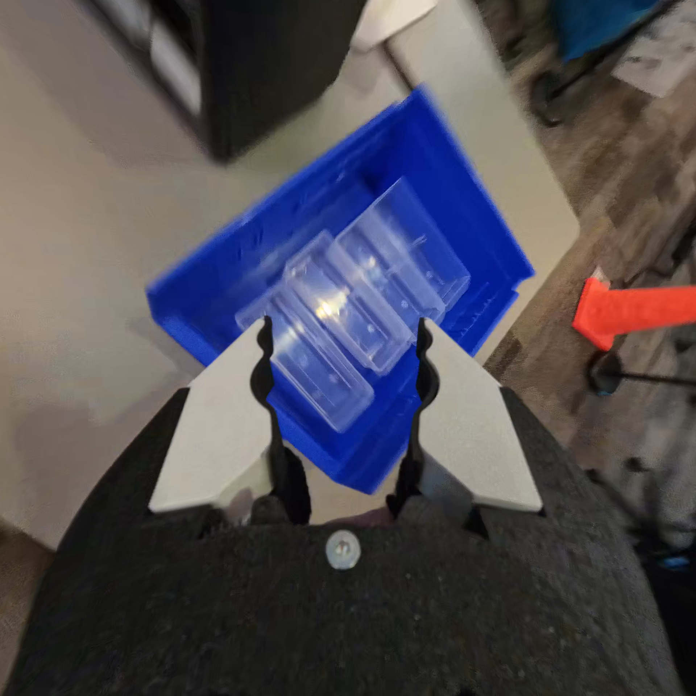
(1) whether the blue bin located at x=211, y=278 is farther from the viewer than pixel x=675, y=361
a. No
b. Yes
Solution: a.
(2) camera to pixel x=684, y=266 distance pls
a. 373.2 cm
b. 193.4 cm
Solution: b.
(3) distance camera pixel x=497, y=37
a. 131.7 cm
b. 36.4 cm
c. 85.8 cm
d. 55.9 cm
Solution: a.
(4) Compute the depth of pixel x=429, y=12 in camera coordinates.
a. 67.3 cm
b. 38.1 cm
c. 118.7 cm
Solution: b.
